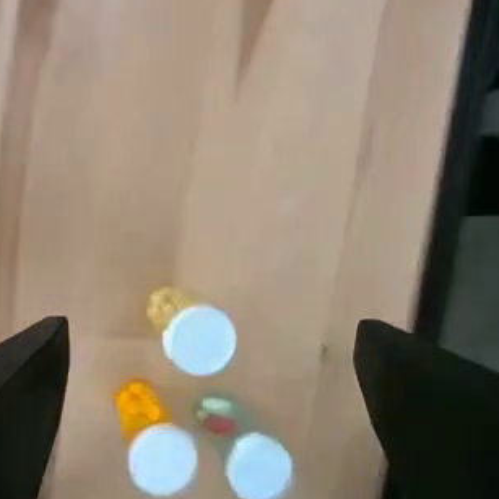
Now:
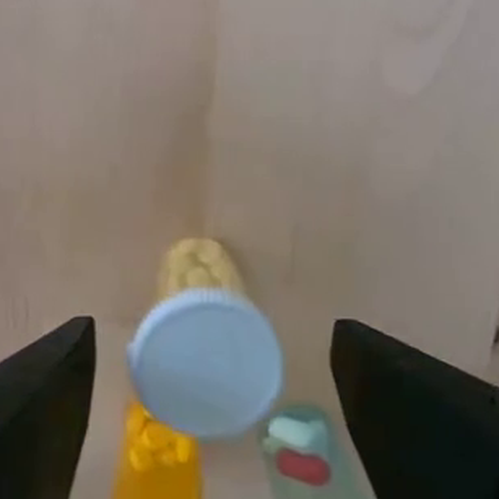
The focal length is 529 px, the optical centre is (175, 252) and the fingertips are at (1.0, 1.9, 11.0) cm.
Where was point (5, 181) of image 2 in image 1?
[62, 246]
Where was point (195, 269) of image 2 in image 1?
[167, 304]
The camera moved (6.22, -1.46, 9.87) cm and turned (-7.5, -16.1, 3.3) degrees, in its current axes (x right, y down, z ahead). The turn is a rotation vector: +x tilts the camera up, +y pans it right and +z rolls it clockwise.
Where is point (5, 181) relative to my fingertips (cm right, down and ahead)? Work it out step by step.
Match in image 1: (62, 246)
Lens distortion: small
Without the rotation = (62, 246) rotated by (7.5, 16.1, -3.3) degrees = (210, 179)
Parallax in x = 210 - 5 = 205 px
Pixels from centre = 210 - 175 = 35 px
Depth = (focal length * move right - pixels from centre * move ahead) / parallax = (529 * 6.22 - 35 * 9.87) / 205 = (3290.38 - 345.45) / 205 = 2944.93 / 205 = 14.4 cm
Right of the camera = (x - centre x) * depth / focal length = (5 - 175) * 14.4 / 529 = -4.6 cm
Down from the camera = (y - centre y) * depth / focal length = (181 - 252) * 14.4 / 529 = -1.9 cm
Offset = (right, down, depth) - fingertips = (-4.6, -1.9, 14.4) - (1.0, 1.9, 11.0) = (-5.6, -3.8, 3.4) cm
If I closed now, would that point be between the fingertips? no
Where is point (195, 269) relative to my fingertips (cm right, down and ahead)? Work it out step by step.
Match in image 1: (167, 304)
Lens distortion: small
Without the rotation = (167, 304) rotated by (7.5, 16.1, -3.3) degrees = (320, 231)
Parallax in x = 320 - 195 = 125 px
Pixels from centre = 320 - 175 = 145 px
Depth = (focal length * move right - pixels from centre * move ahead) / parallax = (529 * 6.22 - 145 * 9.87) / 125 = (3290.38 - 1431.15) / 125 = 1859.23 / 125 = 14.9 cm
Right of the camera = (x - centre x) * depth / focal length = (195 - 175) * 14.9 / 529 = 0.6 cm
Down from the camera = (y - centre y) * depth / focal length = (269 - 252) * 14.9 / 529 = 0.5 cm
Offset = (right, down, depth) - fingertips = (0.6, 0.5, 14.9) - (1.0, 1.9, 11.0) = (-0.4, -1.4, 3.9) cm
If I closed now, would that point be between the fingertips? no
